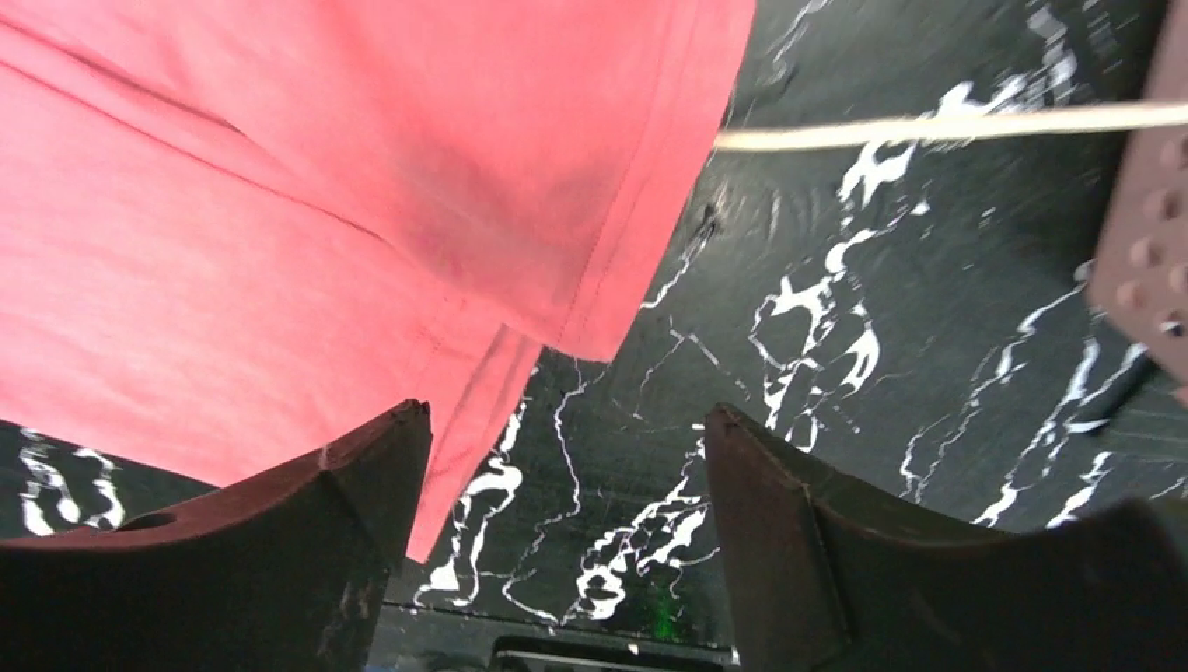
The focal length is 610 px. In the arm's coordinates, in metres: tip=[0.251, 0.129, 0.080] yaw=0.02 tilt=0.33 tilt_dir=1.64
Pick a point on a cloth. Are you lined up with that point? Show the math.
Cloth: pixel (343, 195)
Going straight down, the gripper lands at: (570, 313)
Error right in the image: about -0.065 m
Error up in the image: about 0.038 m
Image right, in the arm's axes = (cos(yaw), sin(yaw)) = (cos(0.02), sin(0.02)) = (1.000, 0.020)
Image up, in the arm's axes = (-sin(yaw), cos(yaw)) = (-0.020, 1.000)
Move = error right * image right + error up * image up = -0.065 * (1.000, 0.020) + 0.038 * (-0.020, 1.000) = (-0.066, 0.037) m
New position = tip + move = (0.251, 0.129) + (-0.066, 0.037) = (0.185, 0.166) m
Length of the move = sqrt((-0.066)^2 + 0.037^2) = 0.076 m
Lined up (within 0.02 m)? 0.076 >= 0.02, so no
